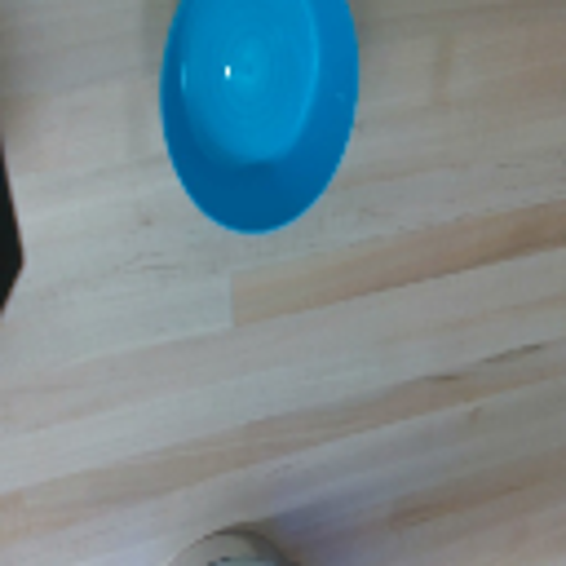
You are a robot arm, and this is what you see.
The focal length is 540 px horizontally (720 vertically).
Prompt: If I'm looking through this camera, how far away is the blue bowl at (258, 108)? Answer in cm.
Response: 33.4 centimetres

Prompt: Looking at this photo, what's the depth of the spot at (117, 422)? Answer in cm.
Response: 38.2 centimetres

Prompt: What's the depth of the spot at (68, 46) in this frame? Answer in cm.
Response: 29.5 centimetres

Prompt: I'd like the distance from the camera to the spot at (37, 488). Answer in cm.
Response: 38.5 centimetres

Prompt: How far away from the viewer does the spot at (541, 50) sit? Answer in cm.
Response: 38.0 centimetres

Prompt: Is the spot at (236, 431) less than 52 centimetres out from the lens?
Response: Yes

